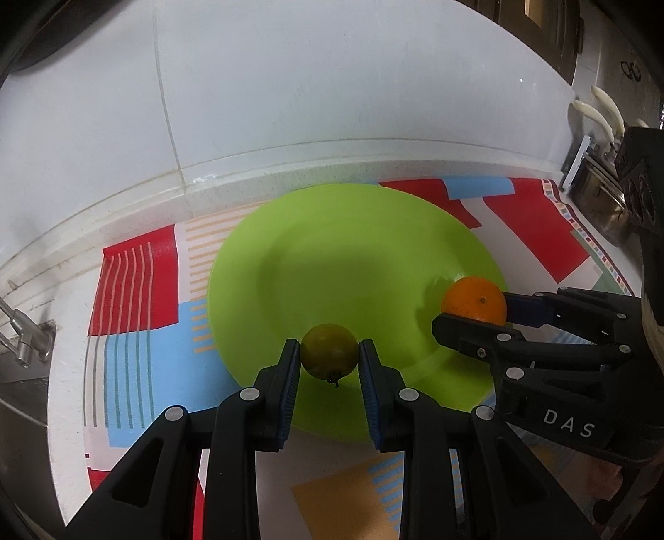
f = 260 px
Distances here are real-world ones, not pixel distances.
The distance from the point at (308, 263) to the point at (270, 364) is 3 inches.
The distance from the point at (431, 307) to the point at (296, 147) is 7 inches.
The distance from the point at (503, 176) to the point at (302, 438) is 17 inches.
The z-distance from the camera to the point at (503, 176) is 12 inches.
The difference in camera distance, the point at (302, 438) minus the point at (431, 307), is -2 inches.
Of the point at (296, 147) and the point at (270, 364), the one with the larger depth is the point at (296, 147).
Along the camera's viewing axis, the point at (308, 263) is 7 inches out.
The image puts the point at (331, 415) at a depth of 5 inches.
